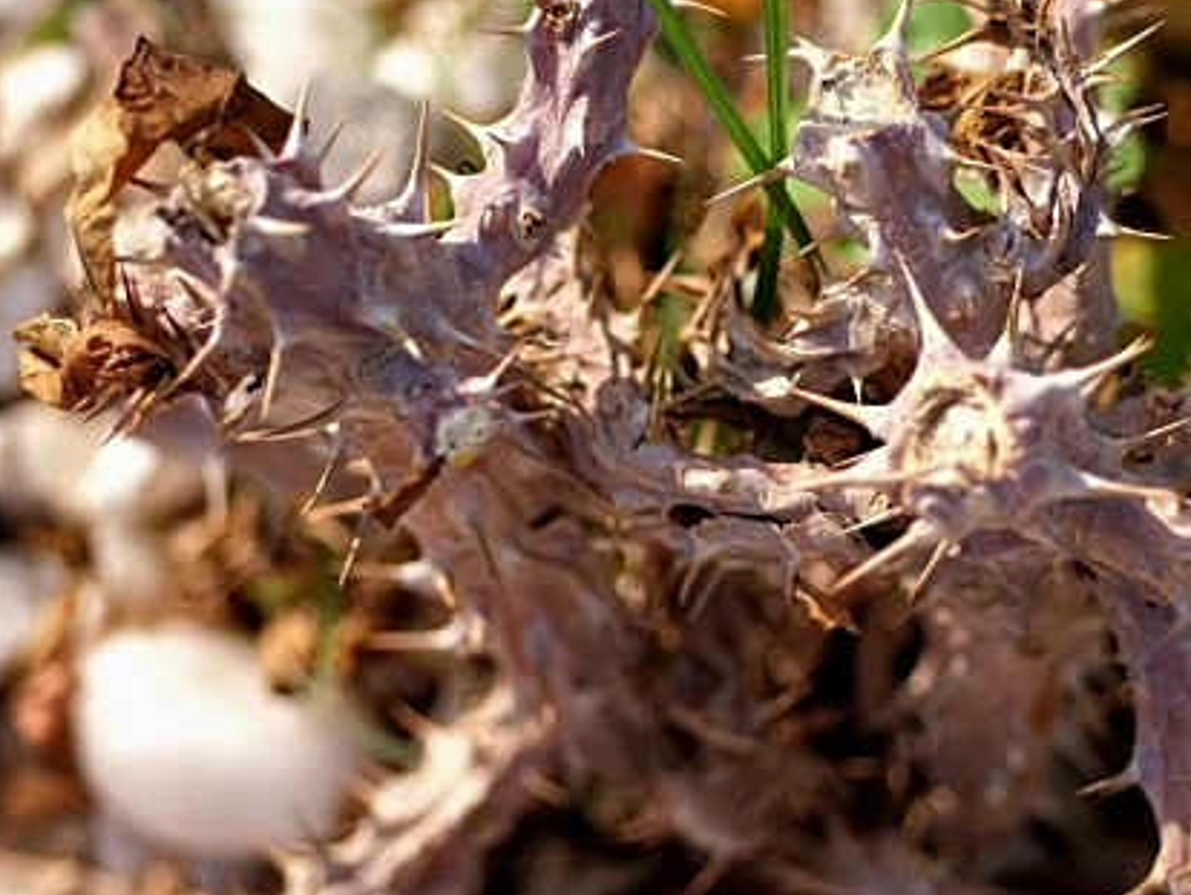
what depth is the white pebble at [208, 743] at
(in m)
0.38 m.
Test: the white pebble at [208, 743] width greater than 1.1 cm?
Yes.
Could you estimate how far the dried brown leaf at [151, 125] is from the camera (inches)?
10 in.
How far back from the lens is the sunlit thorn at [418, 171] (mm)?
245 mm.
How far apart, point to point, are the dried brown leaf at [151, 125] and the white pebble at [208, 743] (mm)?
145 mm.
